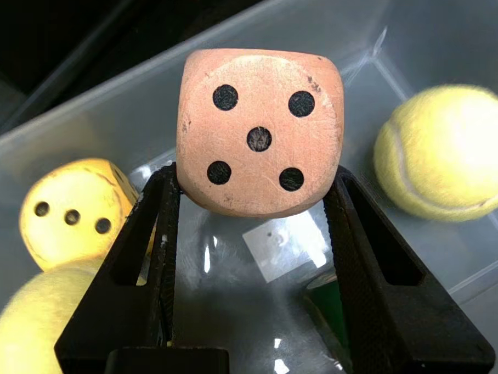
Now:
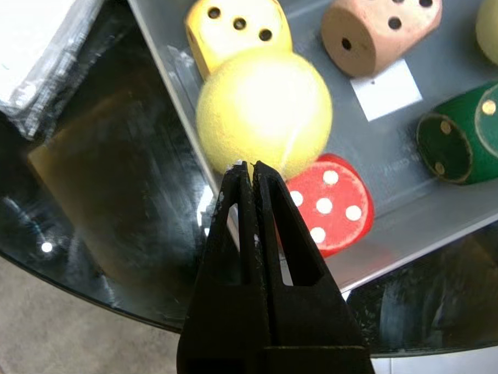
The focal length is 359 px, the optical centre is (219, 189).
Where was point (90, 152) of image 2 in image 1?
out of view
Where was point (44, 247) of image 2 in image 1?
out of view
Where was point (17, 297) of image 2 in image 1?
out of view
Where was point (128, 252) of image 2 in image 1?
out of view
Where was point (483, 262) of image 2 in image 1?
out of view
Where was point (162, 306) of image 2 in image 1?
out of view
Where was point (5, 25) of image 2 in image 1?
out of view
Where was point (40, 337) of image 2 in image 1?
out of view
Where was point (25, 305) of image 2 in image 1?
out of view
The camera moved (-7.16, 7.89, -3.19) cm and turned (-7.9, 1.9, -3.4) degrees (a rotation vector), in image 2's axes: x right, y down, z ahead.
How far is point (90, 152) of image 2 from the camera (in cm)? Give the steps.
In image 1: out of view, so can't triangulate
Depth ≈ 24.4 cm
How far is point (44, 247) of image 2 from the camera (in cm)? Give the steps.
In image 1: out of view, so can't triangulate
Depth ≈ 23.8 cm
